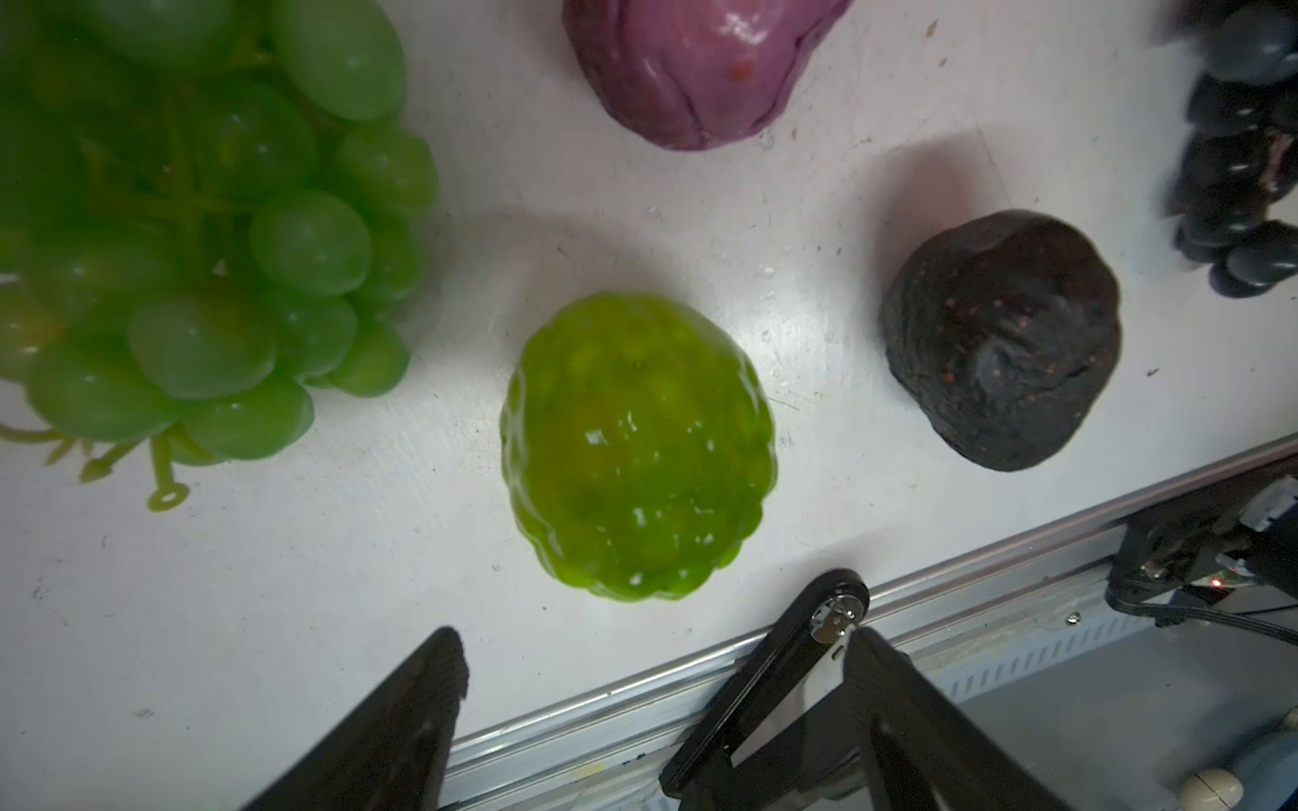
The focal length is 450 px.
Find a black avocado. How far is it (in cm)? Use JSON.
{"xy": [1002, 336], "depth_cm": 12.1}
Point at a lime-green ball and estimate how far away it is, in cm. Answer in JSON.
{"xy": [639, 450], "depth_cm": 9.5}
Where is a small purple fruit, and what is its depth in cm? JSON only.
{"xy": [702, 63], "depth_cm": 8.2}
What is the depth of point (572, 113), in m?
0.119
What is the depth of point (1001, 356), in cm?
12.2
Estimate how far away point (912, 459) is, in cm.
20.2
